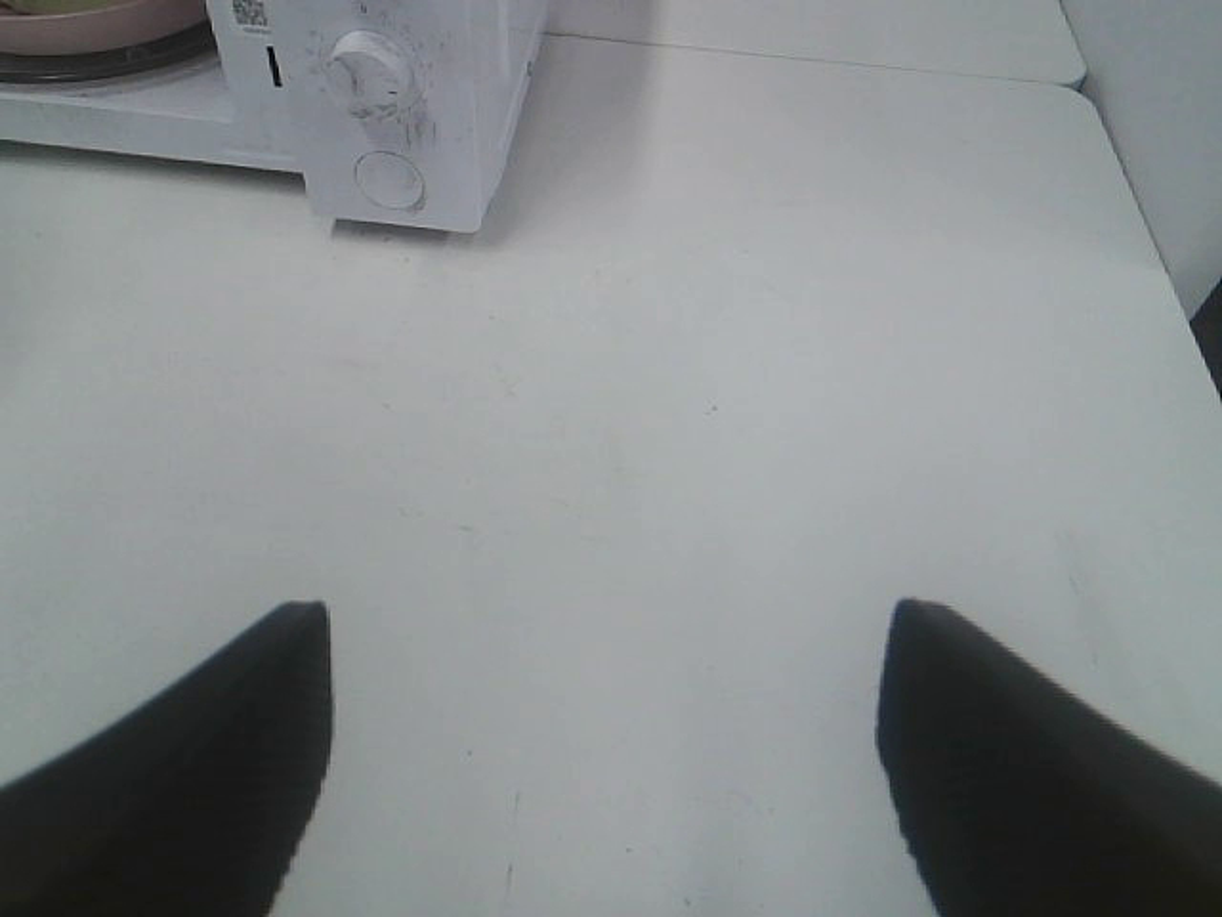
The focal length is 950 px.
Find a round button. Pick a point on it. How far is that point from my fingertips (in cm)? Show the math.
Where the fingertips would meet: pixel (612, 670), depth ~ 12.0 cm
Round button: pixel (388, 180), depth ~ 49.6 cm
Forward = object depth - fingertip depth = 49.6 - 12.0 = 37.6 cm
Right of the fingertips ~ -11.5 cm
Down from the fingertips ~ -15.7 cm
Total distance = sqrt(forward**2 + right**2 + down**2) = sqrt(37.6**2 + (-11.5)**2 + (-15.7)**2) = 42.3 cm
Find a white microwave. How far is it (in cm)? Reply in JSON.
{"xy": [388, 100], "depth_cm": 44.0}
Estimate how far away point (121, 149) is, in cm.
53.7
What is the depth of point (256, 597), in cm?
39.2
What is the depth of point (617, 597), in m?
0.399
